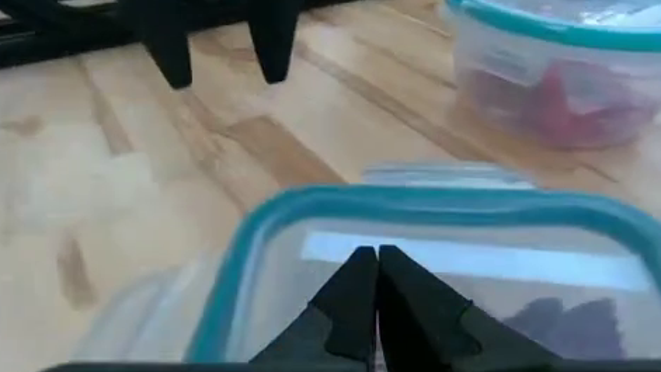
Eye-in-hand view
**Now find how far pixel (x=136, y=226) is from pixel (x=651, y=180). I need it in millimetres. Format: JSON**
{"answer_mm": 255}

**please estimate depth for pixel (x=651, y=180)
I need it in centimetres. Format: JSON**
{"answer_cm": 23.2}

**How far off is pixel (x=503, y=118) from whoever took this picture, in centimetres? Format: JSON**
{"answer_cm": 28.1}

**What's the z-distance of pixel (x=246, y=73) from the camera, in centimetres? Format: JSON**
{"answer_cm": 34.4}

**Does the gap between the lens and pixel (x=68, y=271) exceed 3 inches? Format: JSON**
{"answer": true}

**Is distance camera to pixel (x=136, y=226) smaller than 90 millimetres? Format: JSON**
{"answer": false}

